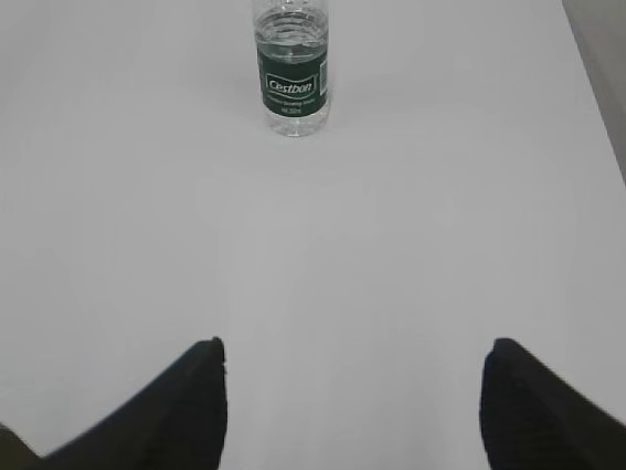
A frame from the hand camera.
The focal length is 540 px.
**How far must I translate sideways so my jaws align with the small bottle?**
Roughly 1.5 inches to the left.

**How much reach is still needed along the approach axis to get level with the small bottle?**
I'd say 13.7 inches.

